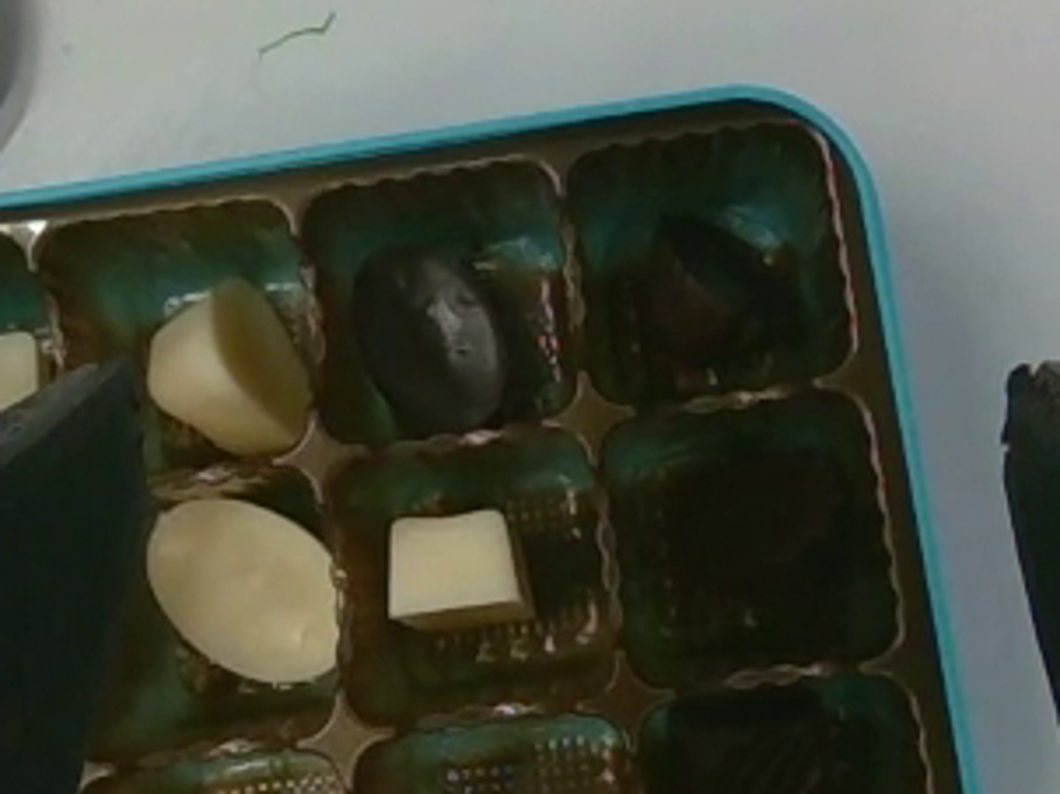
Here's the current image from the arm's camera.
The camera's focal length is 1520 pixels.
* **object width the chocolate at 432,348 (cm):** 2.4
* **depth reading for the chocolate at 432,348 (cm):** 25.7
